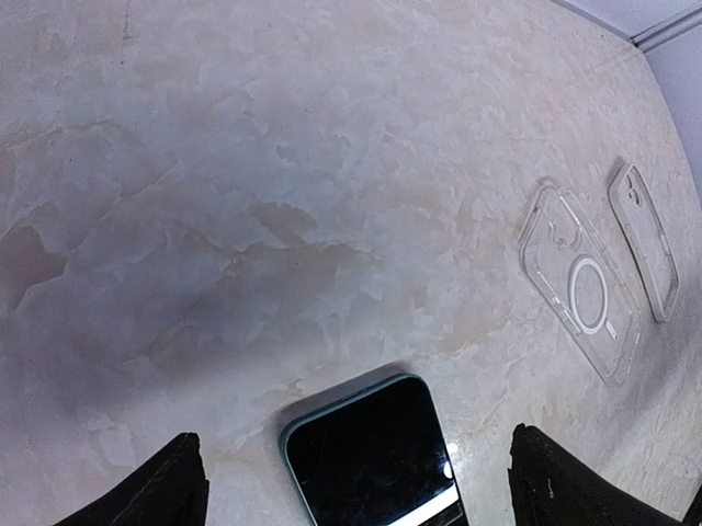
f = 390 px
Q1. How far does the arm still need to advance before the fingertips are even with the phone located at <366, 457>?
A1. The phone located at <366, 457> is 3.6 centimetres ahead.

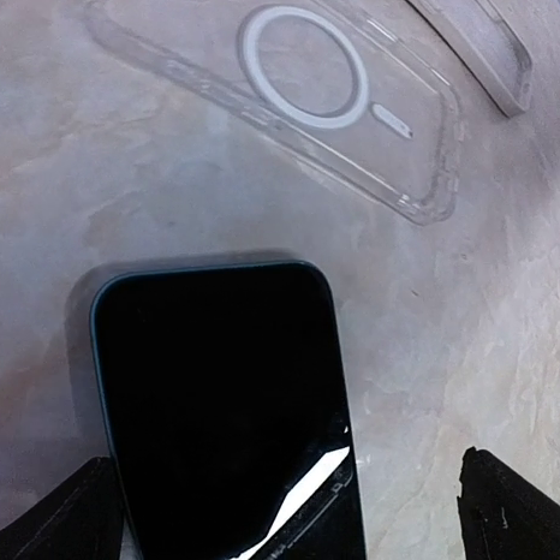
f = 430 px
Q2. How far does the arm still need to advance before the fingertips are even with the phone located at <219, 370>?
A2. The phone located at <219, 370> is 2.5 centimetres ahead.

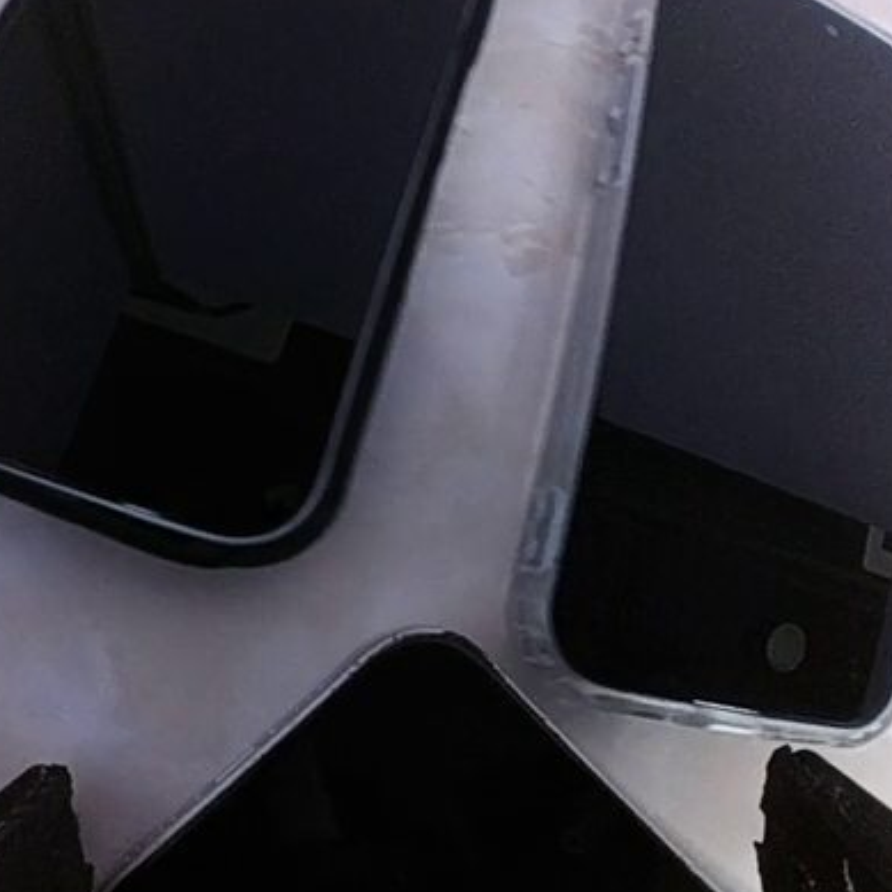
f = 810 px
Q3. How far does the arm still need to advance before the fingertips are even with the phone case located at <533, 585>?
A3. The phone case located at <533, 585> is 2.8 centimetres ahead.

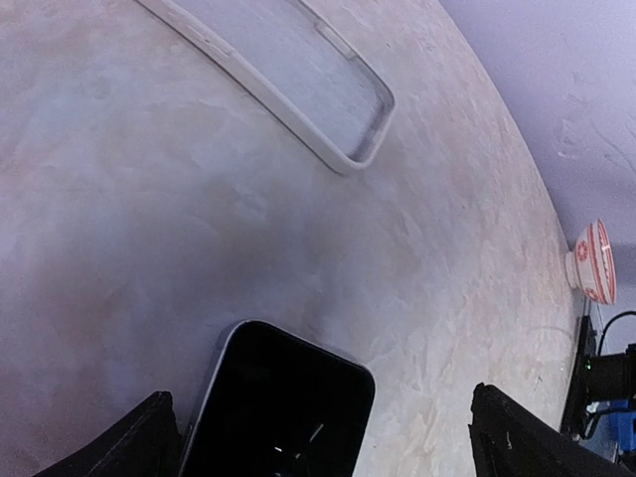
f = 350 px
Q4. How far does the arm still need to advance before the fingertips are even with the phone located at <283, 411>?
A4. The phone located at <283, 411> is 1.2 centimetres ahead.

